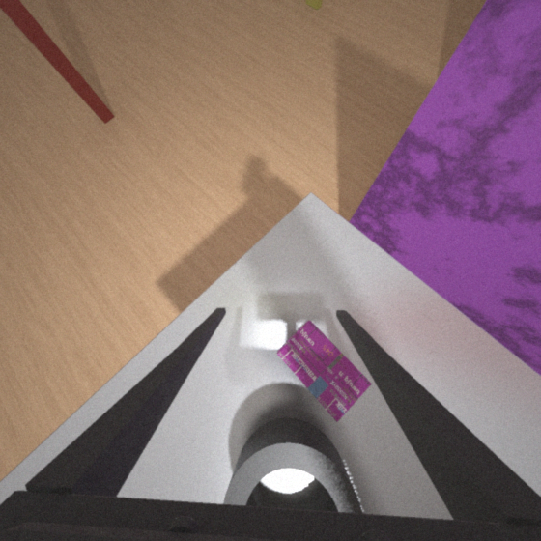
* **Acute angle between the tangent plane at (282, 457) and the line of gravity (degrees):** 90°
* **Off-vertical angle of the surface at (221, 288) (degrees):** 90°
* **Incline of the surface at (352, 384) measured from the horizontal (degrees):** 0°
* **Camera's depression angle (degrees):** 75°
